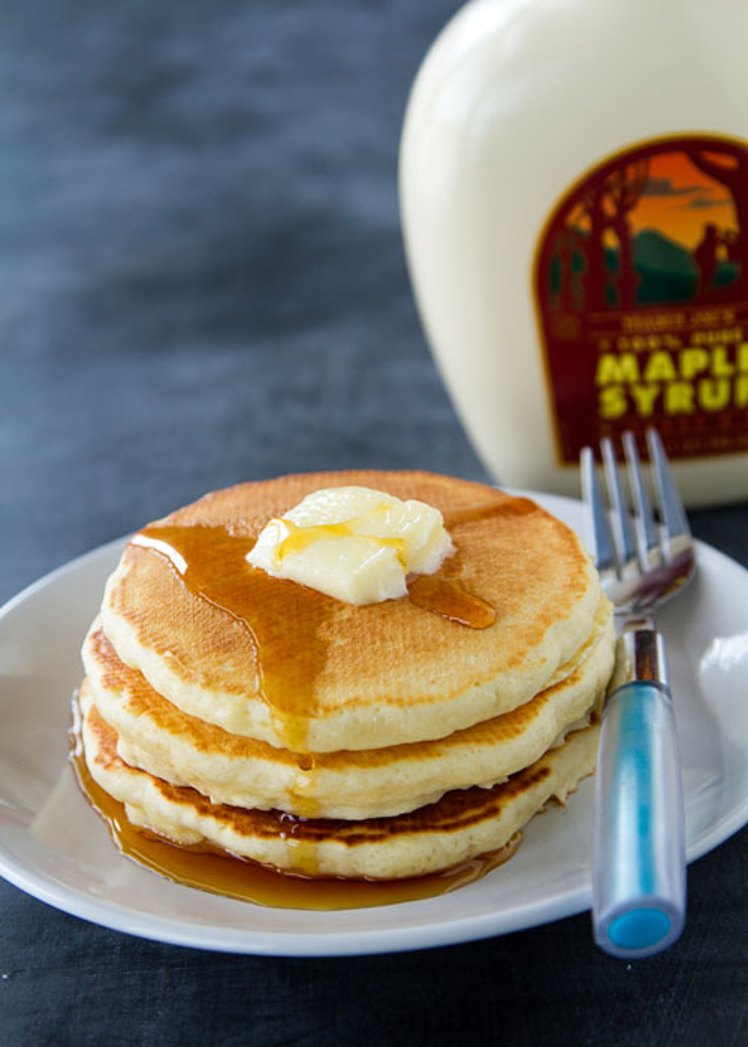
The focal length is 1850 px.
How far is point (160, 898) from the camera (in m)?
0.410
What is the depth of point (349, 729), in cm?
41.0
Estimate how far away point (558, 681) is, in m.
0.440
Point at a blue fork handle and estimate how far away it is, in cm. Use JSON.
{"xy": [638, 824], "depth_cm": 37.3}
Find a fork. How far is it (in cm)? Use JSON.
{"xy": [639, 708], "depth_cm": 42.1}
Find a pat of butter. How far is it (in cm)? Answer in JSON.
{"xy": [353, 543], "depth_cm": 44.3}
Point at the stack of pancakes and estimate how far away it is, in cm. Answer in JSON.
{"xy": [344, 687], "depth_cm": 41.6}
